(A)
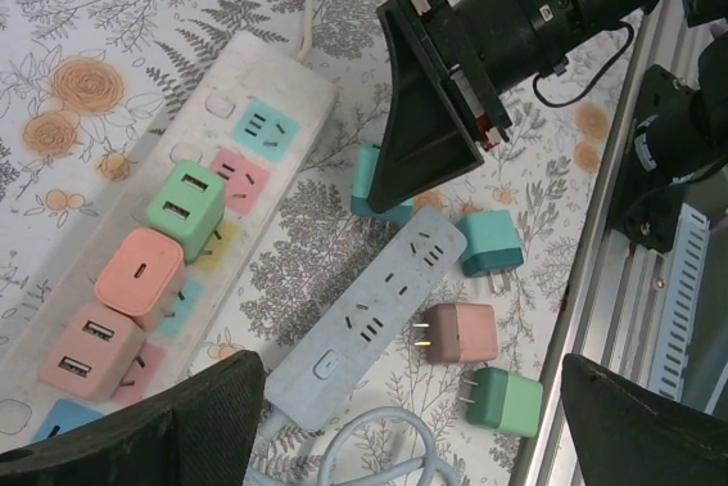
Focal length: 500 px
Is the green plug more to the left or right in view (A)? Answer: left
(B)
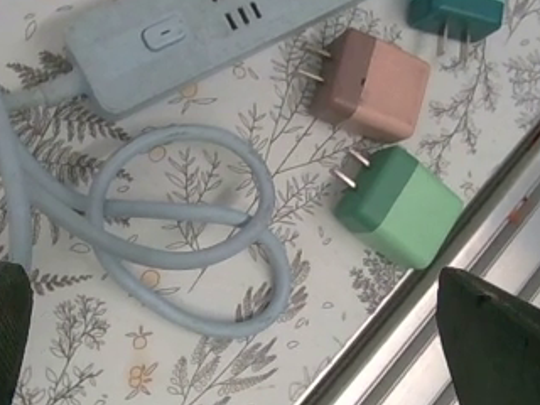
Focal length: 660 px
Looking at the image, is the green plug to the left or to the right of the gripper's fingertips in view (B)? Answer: right
